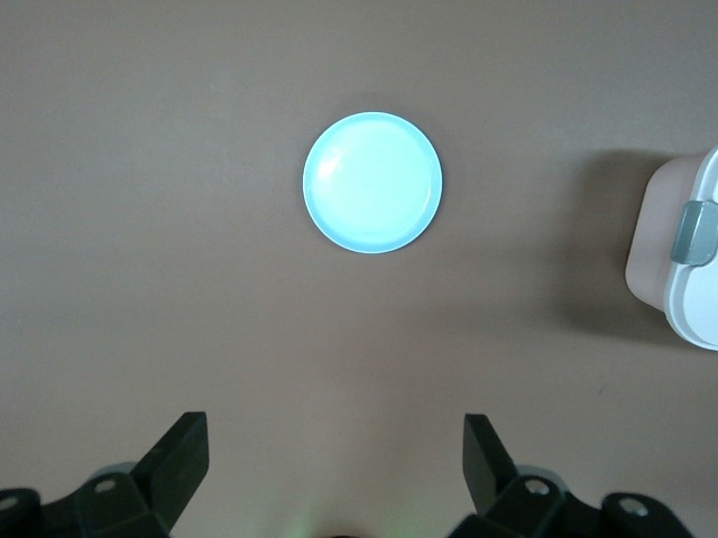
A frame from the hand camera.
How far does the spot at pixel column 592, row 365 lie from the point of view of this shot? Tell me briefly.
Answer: Looks like 62.7 cm.
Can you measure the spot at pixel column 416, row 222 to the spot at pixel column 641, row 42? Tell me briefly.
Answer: That's roughly 36.1 cm.
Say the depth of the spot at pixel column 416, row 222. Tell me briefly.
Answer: It's about 58.9 cm away.
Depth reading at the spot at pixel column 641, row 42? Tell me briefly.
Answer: Somewhere near 54.6 cm.
